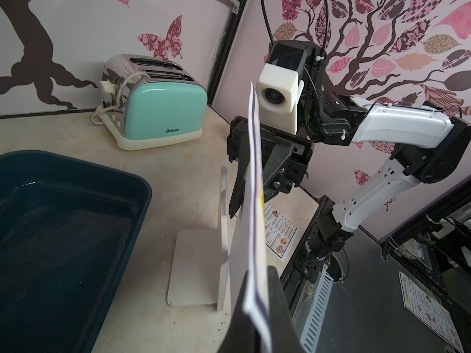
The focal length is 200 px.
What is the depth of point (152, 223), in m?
0.448
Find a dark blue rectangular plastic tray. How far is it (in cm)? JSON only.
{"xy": [59, 210], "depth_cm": 37.9}
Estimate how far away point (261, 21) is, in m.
0.797
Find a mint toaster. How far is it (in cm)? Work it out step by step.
Pixel: (158, 116)
Edge pixels: (151, 147), (156, 58)
Size in pixels = √((156 - 151)² + (147 - 58)²) = 89 px
Actual size ≈ 24.8 cm
Depth = focal length × actual size / size in pixels = 200 × 24.8 / 89 = 55.7 cm
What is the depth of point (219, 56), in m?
0.919
